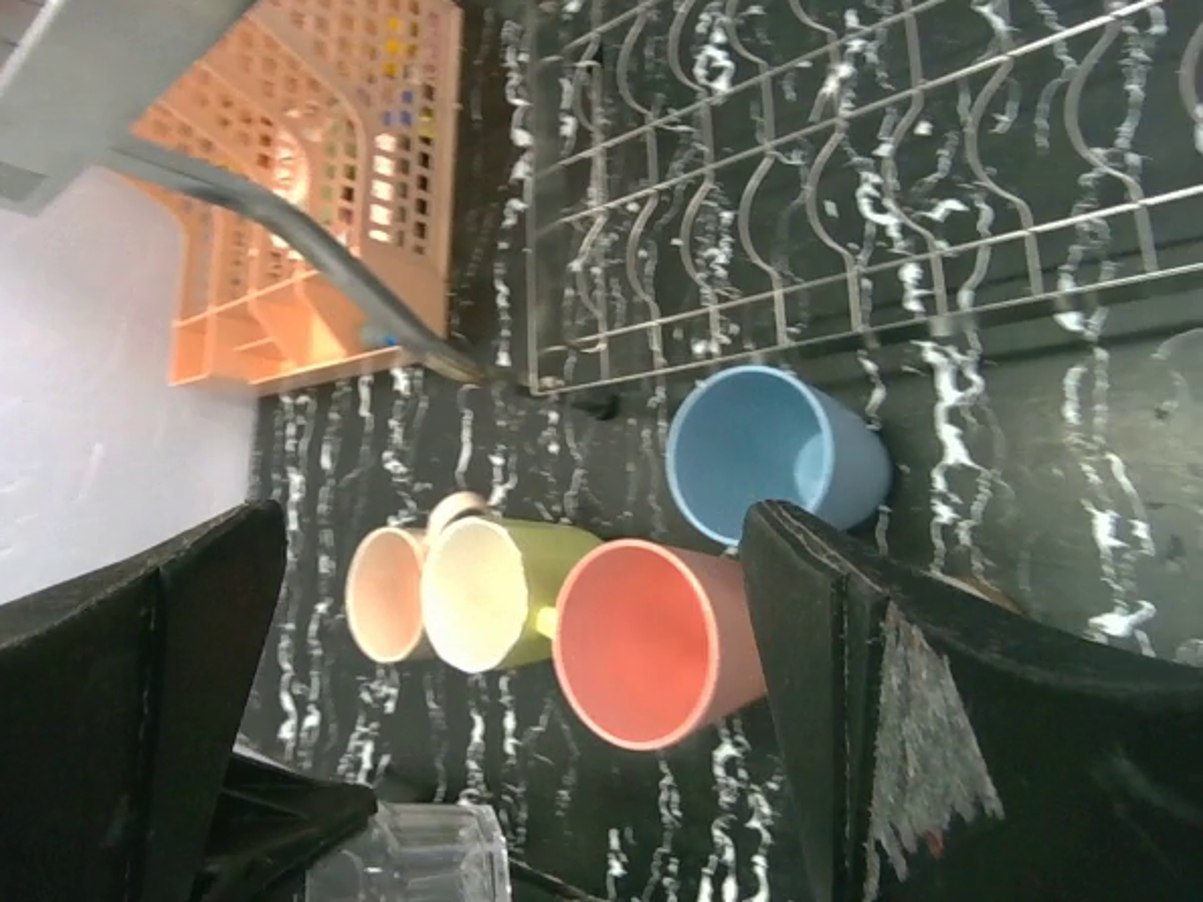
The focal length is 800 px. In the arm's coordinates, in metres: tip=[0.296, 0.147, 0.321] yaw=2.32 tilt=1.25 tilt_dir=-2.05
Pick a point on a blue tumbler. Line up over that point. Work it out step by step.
Blue tumbler: pixel (779, 458)
Spot straight below the gripper: (994, 564)
Error right in the picture ≈ -0.084 m
Error up in the picture ≈ 0.055 m
Picture right, in the arm's axes = (cos(yaw), sin(yaw)) = (cos(2.32), sin(2.32)) = (-0.681, 0.732)
Picture up, in the arm's axes = (-sin(yaw), cos(yaw)) = (-0.732, -0.681)
Move = error right × picture right + error up × picture up = -0.084 × (-0.681, 0.732) + 0.055 × (-0.732, -0.681) = (0.017, -0.099) m
Goal = tip + move = (0.296, 0.147) + (0.017, -0.099) = (0.313, 0.048) m
Length of the move = √(0.017² + (-0.099)²) = 0.100 m
Already lined up (within 0.02 m)? 0.100 ≥ 0.02, so no
